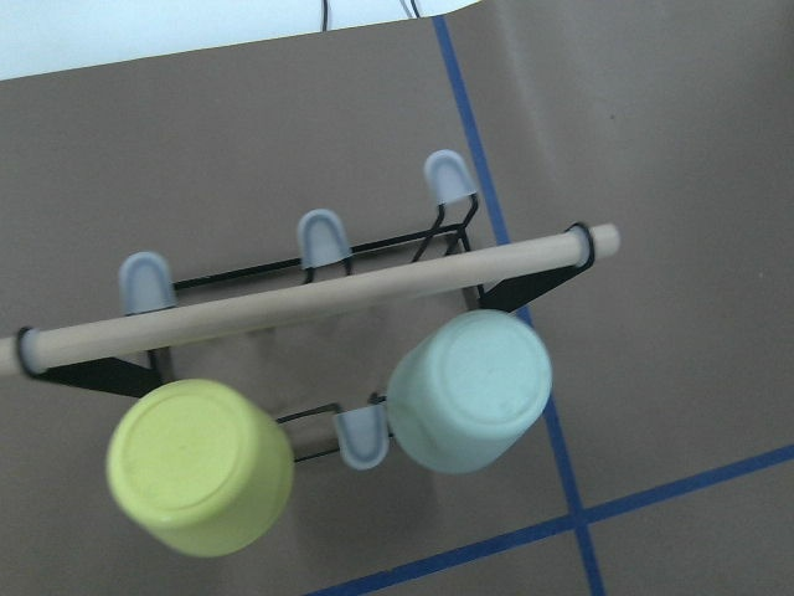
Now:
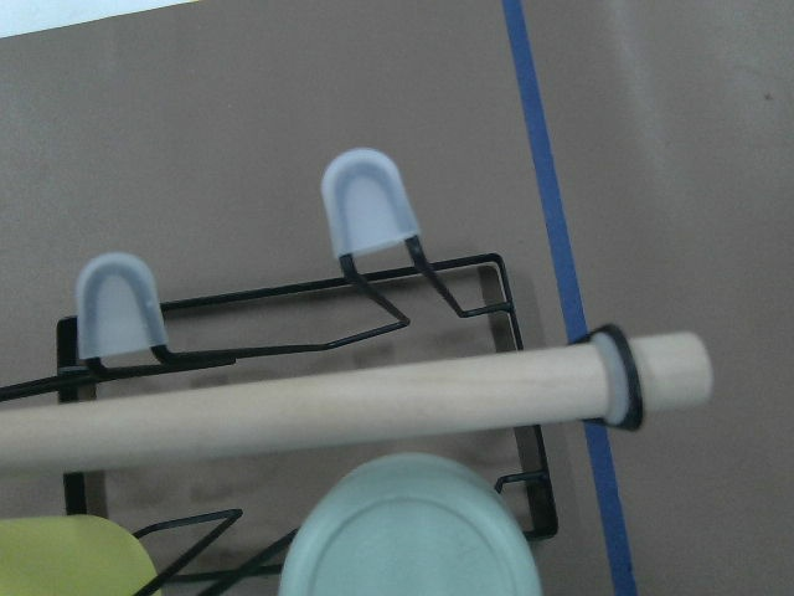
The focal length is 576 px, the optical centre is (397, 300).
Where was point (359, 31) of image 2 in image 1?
[343, 72]
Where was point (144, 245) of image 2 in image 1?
[198, 232]
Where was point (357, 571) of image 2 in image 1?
[468, 356]
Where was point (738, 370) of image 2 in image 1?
[611, 288]
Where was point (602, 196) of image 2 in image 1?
[520, 184]
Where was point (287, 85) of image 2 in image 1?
[294, 110]
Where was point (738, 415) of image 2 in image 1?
[614, 315]
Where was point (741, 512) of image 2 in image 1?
[621, 373]
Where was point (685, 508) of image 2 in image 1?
[589, 375]
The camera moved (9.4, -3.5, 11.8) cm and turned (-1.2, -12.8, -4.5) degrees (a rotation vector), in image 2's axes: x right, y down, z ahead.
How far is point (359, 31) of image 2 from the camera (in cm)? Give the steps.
In image 1: (343, 72)
Lens distortion: small
Corrected for the turn = (343, 72) rotated by (1.2, 12.8, 4.5) degrees = (491, 58)
Parallax in x = 491 - 359 = 132 px
Pixels from centre = 491 - 397 = 94 px
Depth = (focal length · move right - pixels from centre · move ahead) / parallax = (576 · 9.4 - 94 · 11.8) / 132 = (5414.4 - 1109.2) / 132 = 4305.2 / 132 = 32.6 cm
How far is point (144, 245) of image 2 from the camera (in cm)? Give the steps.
In image 1: (198, 232)
Lens distortion: small
Corrected for the turn = (198, 232) rotated by (1.2, 12.8, 4.5) degrees = (339, 213)
Parallax in x = 339 - 144 = 195 px
Pixels from centre = 339 - 397 = -58 px
Depth = (focal length · move right - pixels from centre · move ahead) / parallax = (576 · 9.4 - (-58) · 11.8) / 195 = (5414.4 - (-684.4)) / 195 = 6098.8 / 195 = 31.3 cm
